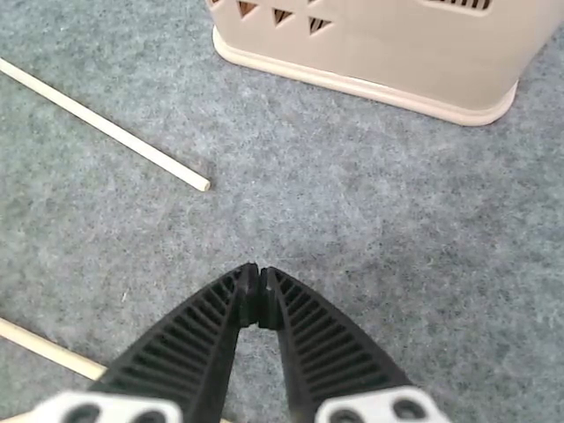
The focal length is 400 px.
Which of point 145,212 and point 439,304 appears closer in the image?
point 439,304

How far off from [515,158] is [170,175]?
150mm

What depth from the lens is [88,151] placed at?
190 millimetres

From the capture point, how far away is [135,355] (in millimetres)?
84

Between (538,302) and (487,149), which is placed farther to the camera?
(487,149)

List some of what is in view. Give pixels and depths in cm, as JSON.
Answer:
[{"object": "long chopstick", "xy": [115, 131], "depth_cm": 19.0}]

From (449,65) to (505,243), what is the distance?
0.07 meters

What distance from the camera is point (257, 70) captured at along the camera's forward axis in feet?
0.64

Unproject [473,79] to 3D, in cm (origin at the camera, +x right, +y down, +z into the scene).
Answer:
(7.1, -5.2, 15.5)

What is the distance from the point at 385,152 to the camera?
0.17m

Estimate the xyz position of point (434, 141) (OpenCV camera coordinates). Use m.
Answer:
(0.063, -0.031, 0.175)

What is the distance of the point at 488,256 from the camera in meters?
0.16

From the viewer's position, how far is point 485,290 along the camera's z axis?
152 mm

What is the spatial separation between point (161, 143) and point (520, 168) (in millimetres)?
159

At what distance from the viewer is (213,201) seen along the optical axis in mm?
175

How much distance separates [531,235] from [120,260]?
16.8 centimetres

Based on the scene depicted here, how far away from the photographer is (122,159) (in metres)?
0.19

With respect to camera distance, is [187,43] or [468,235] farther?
[187,43]
